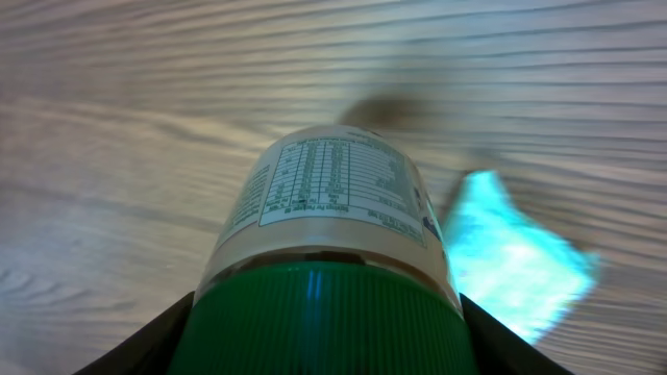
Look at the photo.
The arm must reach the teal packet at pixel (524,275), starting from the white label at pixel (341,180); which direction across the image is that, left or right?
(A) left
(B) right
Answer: (B) right
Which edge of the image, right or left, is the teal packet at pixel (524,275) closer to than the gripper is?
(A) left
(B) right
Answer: (B) right
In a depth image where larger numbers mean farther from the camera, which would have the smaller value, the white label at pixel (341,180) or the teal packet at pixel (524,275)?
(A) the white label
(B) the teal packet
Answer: (A) the white label
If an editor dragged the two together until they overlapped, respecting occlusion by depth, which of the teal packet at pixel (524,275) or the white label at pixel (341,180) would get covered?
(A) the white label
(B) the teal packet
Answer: (B) the teal packet
